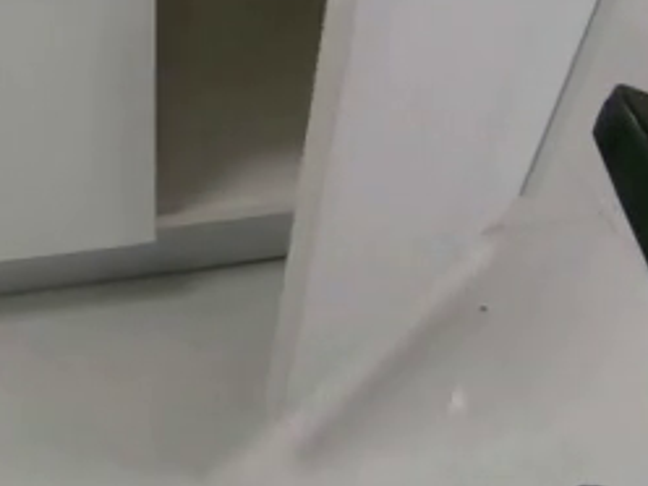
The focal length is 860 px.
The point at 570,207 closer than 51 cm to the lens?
No.

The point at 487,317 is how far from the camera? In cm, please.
Approx. 92.8 cm.

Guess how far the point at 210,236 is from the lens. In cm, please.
Approx. 88.1 cm.

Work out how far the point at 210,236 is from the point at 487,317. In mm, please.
Approx. 301 mm.

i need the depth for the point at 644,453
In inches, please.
Approx. 33.7 in.

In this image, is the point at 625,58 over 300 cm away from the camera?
No.

